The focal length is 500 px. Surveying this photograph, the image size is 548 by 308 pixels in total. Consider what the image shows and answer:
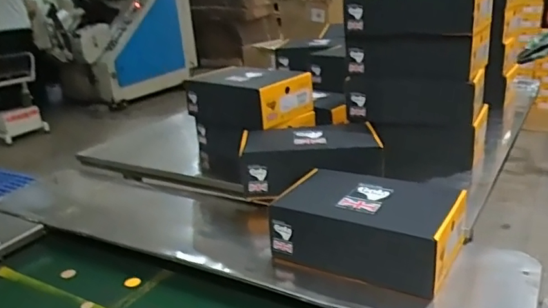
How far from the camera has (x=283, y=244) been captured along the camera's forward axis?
3.082 ft

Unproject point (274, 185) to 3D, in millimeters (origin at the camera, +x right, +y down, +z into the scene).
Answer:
(1, 69, 1105)

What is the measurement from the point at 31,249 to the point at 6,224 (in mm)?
241

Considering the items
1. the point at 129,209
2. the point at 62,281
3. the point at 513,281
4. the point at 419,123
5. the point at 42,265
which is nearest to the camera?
the point at 513,281

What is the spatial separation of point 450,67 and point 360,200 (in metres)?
0.555

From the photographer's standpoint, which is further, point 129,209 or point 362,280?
point 129,209

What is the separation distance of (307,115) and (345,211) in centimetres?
55.5

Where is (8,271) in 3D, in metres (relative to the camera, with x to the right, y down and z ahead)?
(-0.575, 0.254, 1.077)

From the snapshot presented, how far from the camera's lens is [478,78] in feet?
4.094

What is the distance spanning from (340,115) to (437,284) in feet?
2.190

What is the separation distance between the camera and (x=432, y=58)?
127.4cm

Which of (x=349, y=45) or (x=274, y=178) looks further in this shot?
(x=349, y=45)

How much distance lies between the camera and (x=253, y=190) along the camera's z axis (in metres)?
1.120

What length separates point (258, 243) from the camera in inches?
45.42

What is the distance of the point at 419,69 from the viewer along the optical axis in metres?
1.289

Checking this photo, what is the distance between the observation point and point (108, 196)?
1461 mm

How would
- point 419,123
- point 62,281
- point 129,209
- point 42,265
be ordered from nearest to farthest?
point 62,281
point 42,265
point 419,123
point 129,209

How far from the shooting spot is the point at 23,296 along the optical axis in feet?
3.492

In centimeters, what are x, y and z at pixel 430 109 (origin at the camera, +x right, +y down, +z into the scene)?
(41.5, -11.8, 131.7)

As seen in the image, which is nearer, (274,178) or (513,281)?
(513,281)

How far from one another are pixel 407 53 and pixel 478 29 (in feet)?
0.568

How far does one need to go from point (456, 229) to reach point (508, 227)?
5.673 ft

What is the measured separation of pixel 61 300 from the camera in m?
1.029
